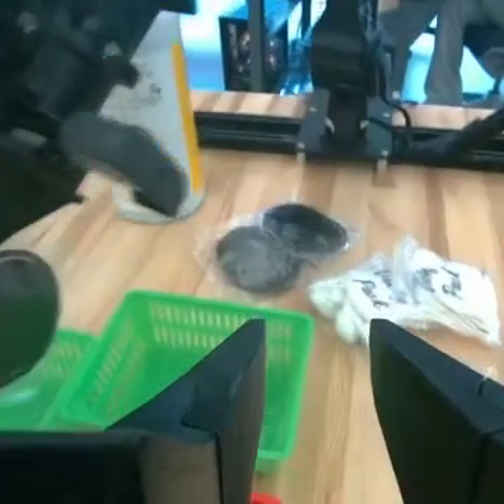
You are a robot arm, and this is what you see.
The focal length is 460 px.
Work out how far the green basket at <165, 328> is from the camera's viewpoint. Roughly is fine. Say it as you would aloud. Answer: Three hundred seventy-six millimetres
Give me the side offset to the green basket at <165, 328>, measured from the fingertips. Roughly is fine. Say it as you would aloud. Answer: Left by one hundred eight millimetres
